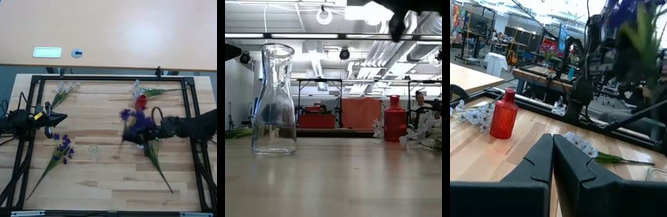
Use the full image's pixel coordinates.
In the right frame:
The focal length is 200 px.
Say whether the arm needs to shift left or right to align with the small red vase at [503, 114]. Left.
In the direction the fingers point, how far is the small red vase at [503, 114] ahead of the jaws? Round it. Approx. 14 inches.
